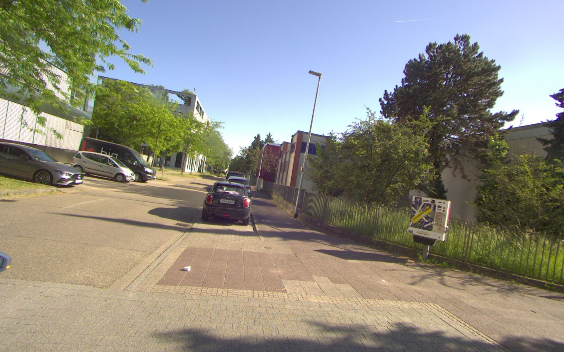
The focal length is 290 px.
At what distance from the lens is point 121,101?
118 feet

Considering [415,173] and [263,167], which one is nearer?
[415,173]

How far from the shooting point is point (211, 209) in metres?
9.87

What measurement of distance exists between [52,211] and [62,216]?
731mm

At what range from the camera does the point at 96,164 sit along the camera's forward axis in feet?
62.9

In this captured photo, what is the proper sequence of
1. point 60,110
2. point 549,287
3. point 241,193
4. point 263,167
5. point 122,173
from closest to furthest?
1. point 549,287
2. point 241,193
3. point 60,110
4. point 122,173
5. point 263,167

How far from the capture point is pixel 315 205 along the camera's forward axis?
1242 cm

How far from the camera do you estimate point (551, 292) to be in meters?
6.37

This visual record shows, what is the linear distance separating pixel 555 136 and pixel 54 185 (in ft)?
85.1

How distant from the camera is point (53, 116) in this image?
21.2 metres

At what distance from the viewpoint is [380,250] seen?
857 centimetres

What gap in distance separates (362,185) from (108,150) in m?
18.6

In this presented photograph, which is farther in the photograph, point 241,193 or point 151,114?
point 151,114

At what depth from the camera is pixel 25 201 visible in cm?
881

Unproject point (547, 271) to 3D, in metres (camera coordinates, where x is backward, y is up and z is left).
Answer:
(-7.00, -2.04, -6.39)

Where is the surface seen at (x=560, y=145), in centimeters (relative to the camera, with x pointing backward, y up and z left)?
(-1619, 206, -1550)

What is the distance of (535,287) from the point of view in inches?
262

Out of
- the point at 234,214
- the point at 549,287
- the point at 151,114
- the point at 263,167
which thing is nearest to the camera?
the point at 549,287

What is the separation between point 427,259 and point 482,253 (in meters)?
1.51

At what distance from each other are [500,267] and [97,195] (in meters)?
14.4

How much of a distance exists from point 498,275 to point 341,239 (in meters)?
4.26

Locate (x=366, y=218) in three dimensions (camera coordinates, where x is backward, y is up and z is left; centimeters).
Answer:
(-1089, -125, -313)

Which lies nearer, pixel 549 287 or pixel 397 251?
pixel 549 287
